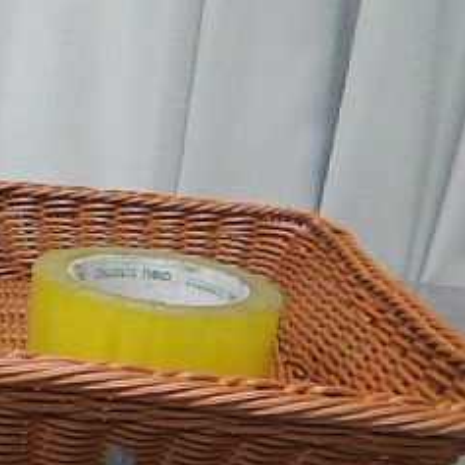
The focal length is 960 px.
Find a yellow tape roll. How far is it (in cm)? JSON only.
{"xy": [104, 303], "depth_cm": 38.1}
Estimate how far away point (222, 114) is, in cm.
75.0
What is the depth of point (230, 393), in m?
0.299
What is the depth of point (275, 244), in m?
0.615
